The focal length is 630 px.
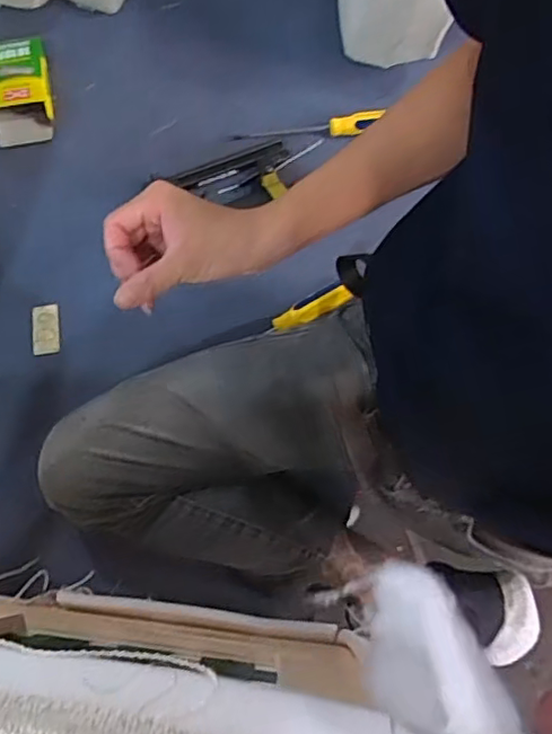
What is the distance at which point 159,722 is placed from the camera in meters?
0.272

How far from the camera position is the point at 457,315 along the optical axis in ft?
1.362

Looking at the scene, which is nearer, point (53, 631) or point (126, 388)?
point (53, 631)

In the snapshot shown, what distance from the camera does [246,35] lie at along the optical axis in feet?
2.911

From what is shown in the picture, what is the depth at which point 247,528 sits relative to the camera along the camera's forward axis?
0.635 metres

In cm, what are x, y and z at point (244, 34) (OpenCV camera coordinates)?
(-4.6, -48.6, 88.7)

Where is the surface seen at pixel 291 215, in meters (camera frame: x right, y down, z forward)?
(0.011, -0.113, 0.468)

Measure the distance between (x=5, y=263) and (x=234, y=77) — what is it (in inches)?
16.26

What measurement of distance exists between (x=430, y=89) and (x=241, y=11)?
575 mm

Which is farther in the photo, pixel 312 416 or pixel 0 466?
pixel 0 466

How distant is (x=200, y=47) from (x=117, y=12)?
0.441 feet

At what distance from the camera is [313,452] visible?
64.2 cm

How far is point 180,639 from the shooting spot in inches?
23.15

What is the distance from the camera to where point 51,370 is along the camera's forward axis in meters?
0.748

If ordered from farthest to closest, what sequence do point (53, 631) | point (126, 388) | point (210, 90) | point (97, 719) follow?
point (210, 90)
point (126, 388)
point (53, 631)
point (97, 719)

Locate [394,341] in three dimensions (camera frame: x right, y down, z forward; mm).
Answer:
(95, -22, 526)

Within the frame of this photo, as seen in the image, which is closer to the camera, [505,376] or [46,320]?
[505,376]

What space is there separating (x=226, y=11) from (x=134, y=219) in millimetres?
599

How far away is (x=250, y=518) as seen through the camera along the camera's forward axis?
63.8 cm

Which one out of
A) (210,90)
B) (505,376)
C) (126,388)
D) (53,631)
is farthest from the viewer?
(210,90)

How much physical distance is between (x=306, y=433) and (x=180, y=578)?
0.204 metres

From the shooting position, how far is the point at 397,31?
0.781 meters
